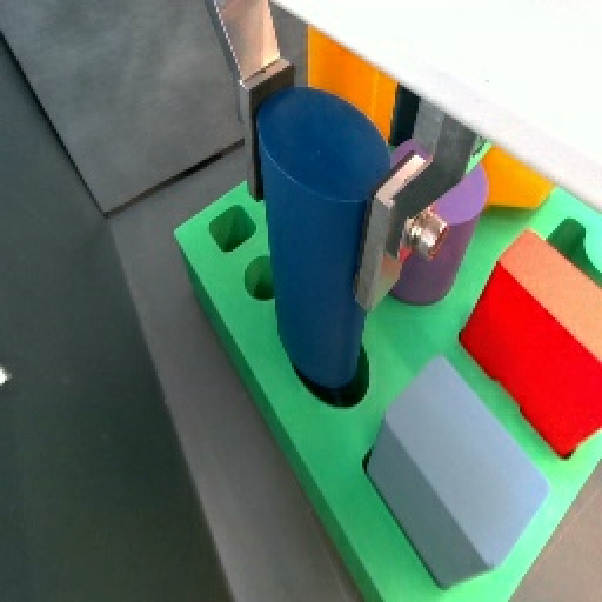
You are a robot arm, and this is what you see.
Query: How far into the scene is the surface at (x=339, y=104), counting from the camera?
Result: Approximately 14.5 cm
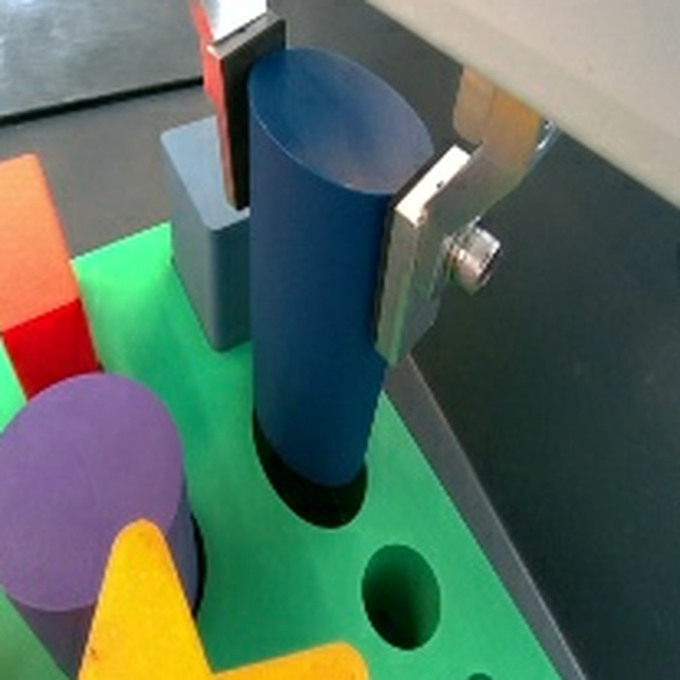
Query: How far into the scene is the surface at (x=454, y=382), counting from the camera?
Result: Approximately 26.9 cm
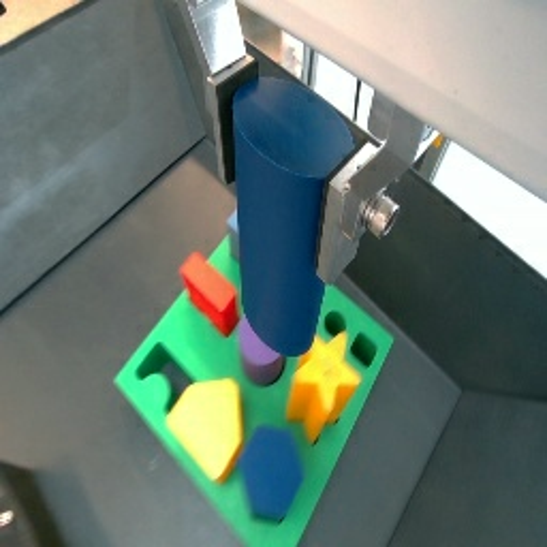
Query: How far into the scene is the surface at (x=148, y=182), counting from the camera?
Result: Approximately 54.0 cm
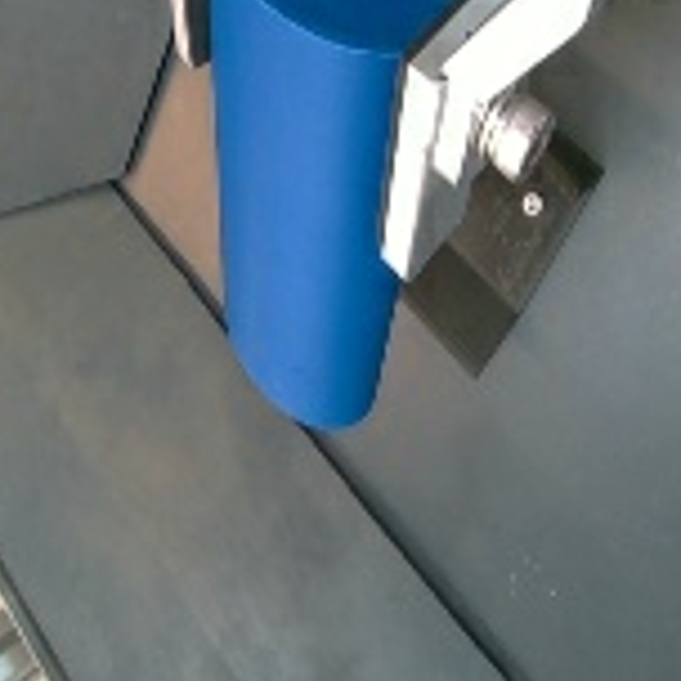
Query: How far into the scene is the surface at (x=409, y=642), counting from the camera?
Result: Approximately 47.1 cm
